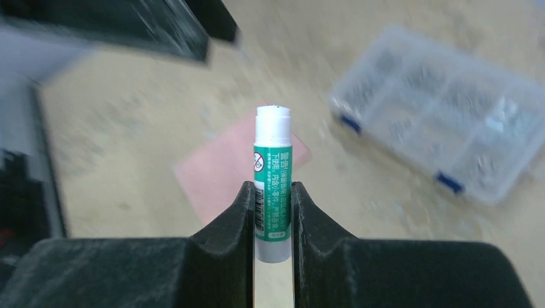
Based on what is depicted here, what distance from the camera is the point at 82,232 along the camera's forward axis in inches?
15.51

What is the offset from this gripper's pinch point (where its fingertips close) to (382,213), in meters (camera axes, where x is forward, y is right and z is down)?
(0.161, 0.119, 0.036)

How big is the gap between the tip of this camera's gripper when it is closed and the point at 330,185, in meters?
0.197

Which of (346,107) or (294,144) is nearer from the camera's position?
(346,107)

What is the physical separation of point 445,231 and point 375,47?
0.750 feet

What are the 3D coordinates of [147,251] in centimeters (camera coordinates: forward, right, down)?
(3.4, -1.6, 1.2)

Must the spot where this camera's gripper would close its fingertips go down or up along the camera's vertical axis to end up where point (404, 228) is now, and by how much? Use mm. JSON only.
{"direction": "down", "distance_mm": 50}

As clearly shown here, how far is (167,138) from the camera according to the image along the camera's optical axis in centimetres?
41.7

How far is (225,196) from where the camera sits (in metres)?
0.360

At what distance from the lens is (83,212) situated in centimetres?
40.7

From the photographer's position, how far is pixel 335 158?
345mm

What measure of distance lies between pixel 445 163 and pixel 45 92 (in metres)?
0.675

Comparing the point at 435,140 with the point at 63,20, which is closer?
the point at 63,20

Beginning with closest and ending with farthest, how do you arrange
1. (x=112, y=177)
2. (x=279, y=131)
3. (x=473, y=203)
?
(x=279, y=131)
(x=473, y=203)
(x=112, y=177)

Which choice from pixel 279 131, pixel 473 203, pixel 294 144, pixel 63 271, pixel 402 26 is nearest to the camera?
pixel 63 271

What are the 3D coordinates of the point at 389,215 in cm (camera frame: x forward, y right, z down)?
(30.7, 12.3, 6.4)

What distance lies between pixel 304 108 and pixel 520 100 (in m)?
0.239

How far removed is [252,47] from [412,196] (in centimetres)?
31.9

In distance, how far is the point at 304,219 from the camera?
106 millimetres

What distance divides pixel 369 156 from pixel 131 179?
0.333 m

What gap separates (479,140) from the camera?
298 millimetres

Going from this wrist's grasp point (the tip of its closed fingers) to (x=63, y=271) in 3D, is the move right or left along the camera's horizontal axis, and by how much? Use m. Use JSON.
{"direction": "left", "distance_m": 0.023}

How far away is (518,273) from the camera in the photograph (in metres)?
0.032

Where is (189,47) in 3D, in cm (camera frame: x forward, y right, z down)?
(12.4, -3.9, -4.9)

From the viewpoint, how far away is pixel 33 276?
31 mm

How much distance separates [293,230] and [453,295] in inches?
4.23

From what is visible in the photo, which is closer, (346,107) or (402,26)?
(346,107)
